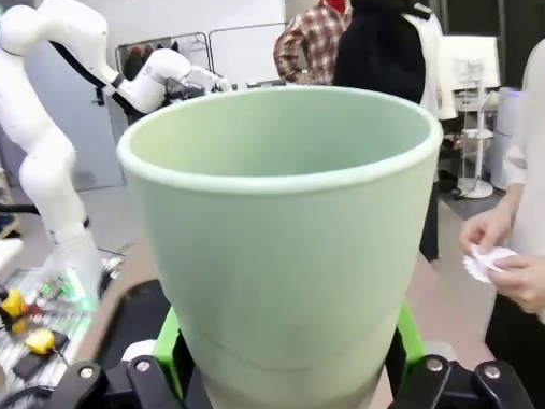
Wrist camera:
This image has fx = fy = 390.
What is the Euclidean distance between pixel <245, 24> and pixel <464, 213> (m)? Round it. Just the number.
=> 2.88
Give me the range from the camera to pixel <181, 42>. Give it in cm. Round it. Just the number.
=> 385
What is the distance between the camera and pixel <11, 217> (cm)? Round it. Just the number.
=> 306
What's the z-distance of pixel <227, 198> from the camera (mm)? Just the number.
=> 63
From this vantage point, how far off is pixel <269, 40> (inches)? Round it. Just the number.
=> 154
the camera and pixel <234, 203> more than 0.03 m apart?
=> yes
